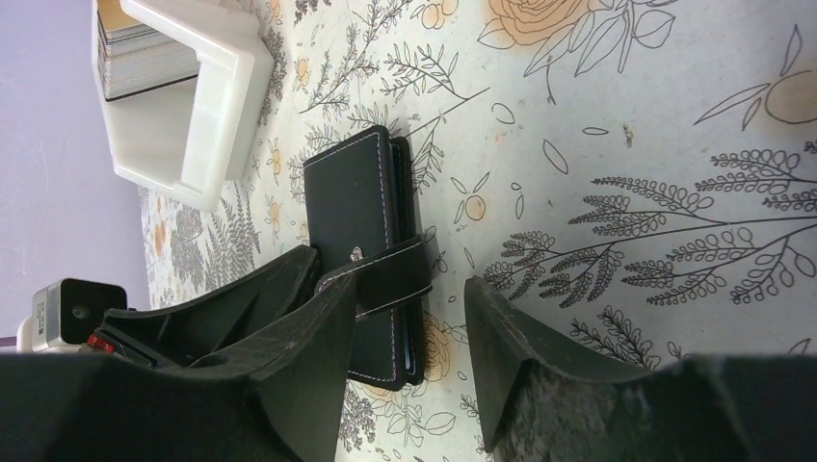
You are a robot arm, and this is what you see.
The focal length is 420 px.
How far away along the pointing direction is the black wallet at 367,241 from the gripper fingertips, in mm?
30 mm
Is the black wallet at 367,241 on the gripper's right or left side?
left
